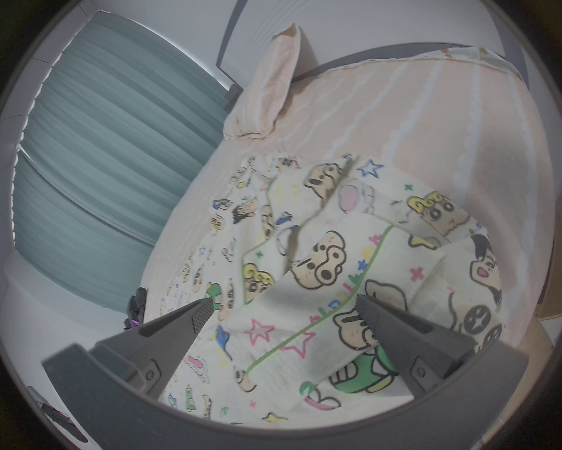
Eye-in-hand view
distance camera to pixel (401, 136): 12.5 cm
pixel (343, 263) camera depth: 9.9 cm
sensor-to-pixel (210, 277) distance: 22.2 cm
nearer item, pixel (197, 144) vs pixel (241, 188): pixel (241, 188)
